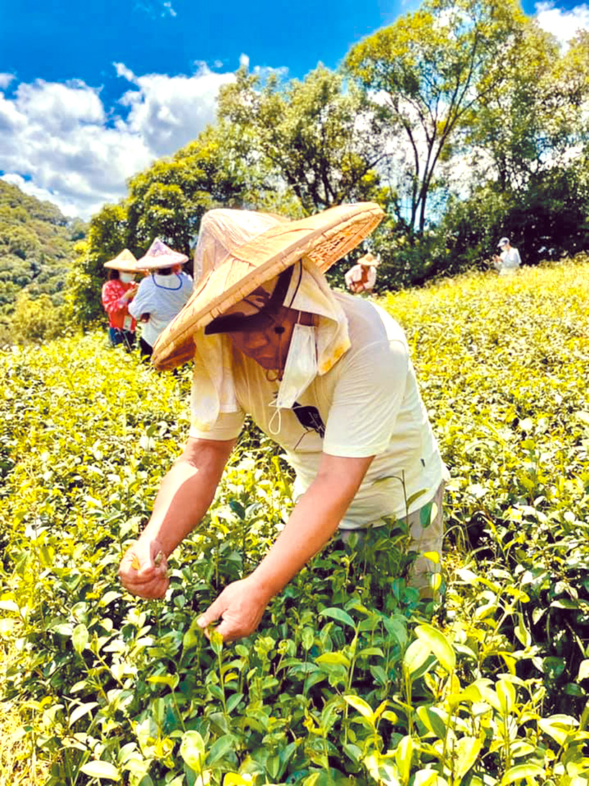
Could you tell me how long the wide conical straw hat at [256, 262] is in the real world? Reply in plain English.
around 437 millimeters
